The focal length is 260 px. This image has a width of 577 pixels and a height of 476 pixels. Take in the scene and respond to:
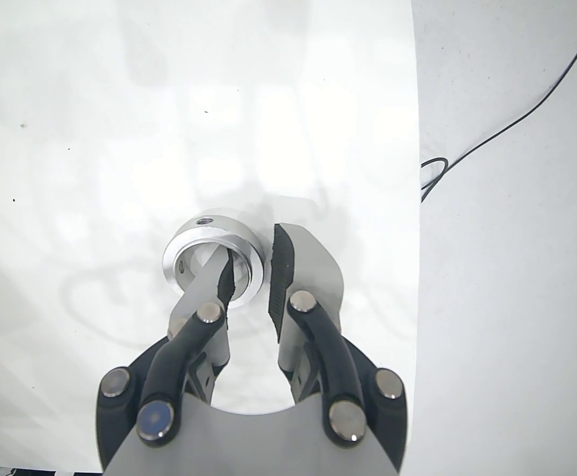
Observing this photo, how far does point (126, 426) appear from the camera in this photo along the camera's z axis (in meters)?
0.06

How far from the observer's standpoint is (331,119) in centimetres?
10.0

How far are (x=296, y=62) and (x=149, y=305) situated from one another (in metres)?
0.14

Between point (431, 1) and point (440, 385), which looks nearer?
point (431, 1)

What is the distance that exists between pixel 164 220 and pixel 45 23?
87mm

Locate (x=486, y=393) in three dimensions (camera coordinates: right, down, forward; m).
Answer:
(0.853, 0.676, 1.156)

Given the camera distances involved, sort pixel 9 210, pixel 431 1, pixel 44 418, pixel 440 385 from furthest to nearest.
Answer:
pixel 440 385 > pixel 431 1 > pixel 44 418 > pixel 9 210

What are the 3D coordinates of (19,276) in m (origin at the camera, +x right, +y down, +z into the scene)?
(-0.155, 0.023, 0.127)

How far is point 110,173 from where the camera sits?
0.340ft

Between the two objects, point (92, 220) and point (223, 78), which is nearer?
point (223, 78)

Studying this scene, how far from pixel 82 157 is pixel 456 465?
1947mm

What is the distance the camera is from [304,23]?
8.4 centimetres

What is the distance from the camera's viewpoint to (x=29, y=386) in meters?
0.19

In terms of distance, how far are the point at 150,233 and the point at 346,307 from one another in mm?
112

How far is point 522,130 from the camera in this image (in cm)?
75.8

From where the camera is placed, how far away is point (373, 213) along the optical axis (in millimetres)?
121

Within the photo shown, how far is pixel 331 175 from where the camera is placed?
11.1cm

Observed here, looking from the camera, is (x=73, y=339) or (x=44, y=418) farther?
(x=44, y=418)

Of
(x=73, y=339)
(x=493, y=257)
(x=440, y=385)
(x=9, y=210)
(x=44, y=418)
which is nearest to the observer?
(x=9, y=210)

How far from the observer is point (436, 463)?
1.32m

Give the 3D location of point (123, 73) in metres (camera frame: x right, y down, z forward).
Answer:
(-0.062, -0.061, 0.086)

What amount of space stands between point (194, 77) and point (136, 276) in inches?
4.07

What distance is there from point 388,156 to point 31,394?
0.33 meters
